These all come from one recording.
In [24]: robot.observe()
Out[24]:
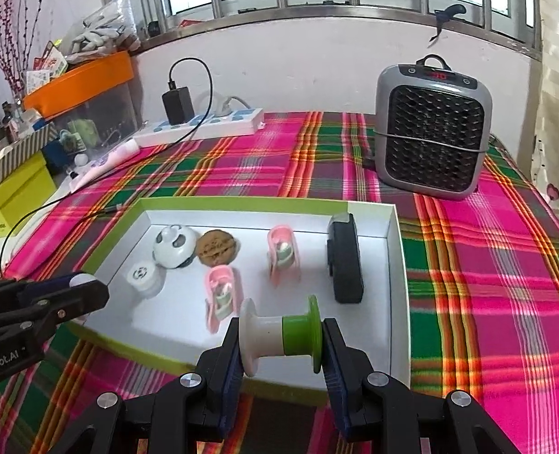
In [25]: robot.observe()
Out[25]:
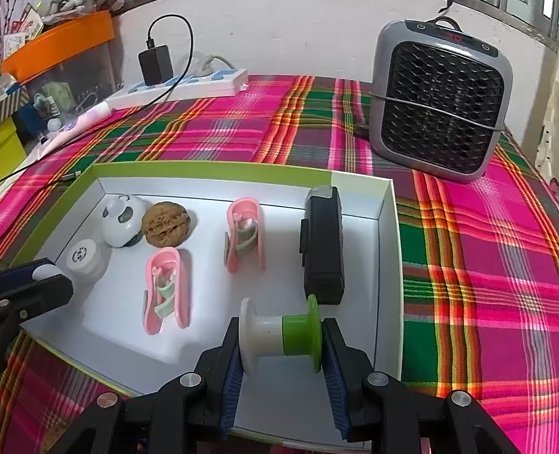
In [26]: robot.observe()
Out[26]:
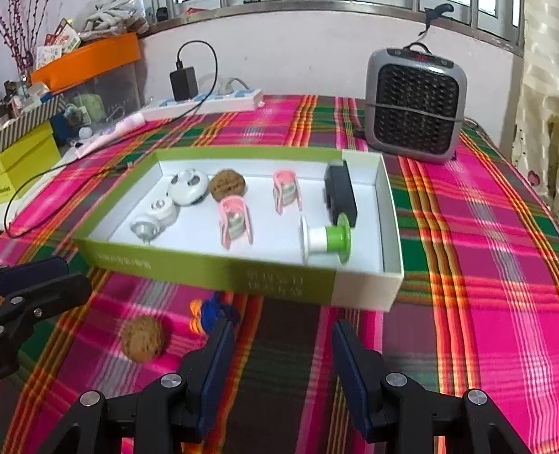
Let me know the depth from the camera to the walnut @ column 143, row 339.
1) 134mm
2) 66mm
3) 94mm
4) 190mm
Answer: 1
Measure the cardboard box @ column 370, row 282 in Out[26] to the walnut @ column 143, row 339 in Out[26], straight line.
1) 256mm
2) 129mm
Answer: 2
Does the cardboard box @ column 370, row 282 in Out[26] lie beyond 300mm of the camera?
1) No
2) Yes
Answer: 1
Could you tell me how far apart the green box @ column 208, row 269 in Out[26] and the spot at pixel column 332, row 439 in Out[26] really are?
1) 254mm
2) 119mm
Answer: 2
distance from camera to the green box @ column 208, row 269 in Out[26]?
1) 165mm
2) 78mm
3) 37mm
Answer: 1
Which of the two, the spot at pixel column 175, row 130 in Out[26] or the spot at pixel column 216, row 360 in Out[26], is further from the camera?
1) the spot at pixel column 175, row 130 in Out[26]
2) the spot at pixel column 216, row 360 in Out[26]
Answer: 1
